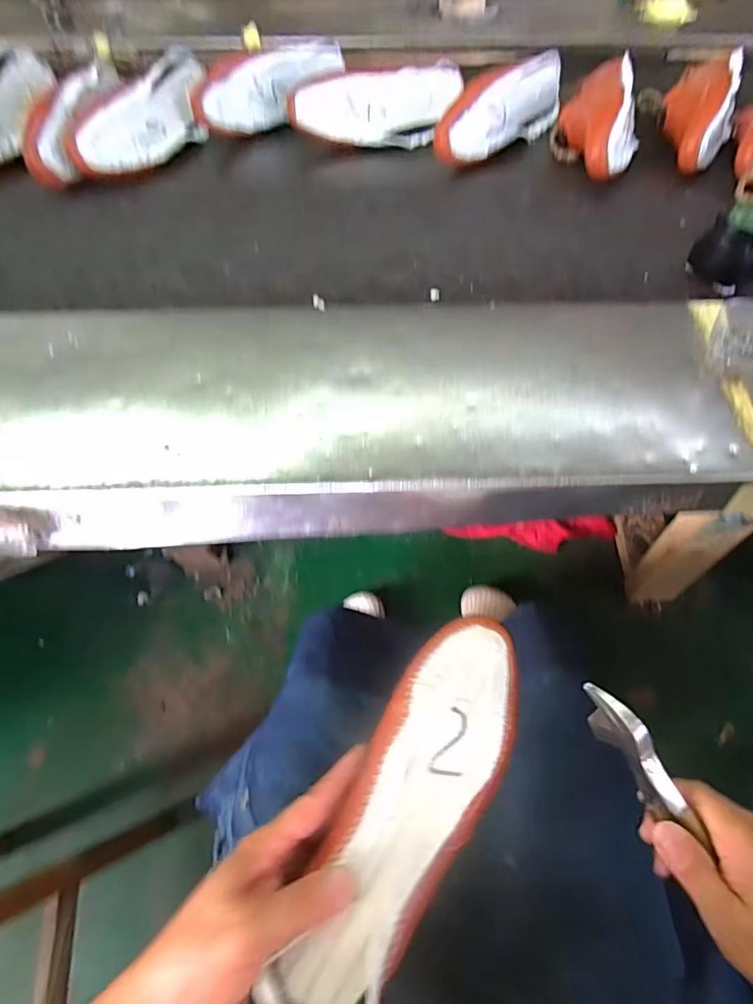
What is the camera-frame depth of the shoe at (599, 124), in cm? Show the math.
Edge pixels: (626, 51), (570, 163)
Actual size parallel to the image plane ≈ 18.2 cm
Apparent size = √((626 − 570)² + (163 − 51)²) = 125 px
Focal length ≈ 510 px
Distance from the camera = focal length × actual size ÷ apparent size = 510 × 18.2 ÷ 125 = 74.3 cm
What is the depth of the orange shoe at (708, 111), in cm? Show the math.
Edge pixels: (713, 58), (691, 175)
Actual size parallel to the image plane ≈ 17.5 cm
Apparent size = √((713 − 691)² + (175 − 58)²) = 119 px
Distance from the camera = focal length × actual size ÷ apparent size = 510 × 17.5 ÷ 119 = 75.0 cm
